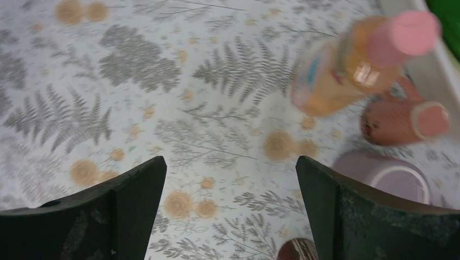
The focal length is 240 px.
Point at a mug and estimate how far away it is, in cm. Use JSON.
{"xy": [406, 121], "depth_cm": 26.9}
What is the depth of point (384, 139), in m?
0.310
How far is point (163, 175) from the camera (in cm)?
14.7
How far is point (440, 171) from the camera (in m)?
0.352
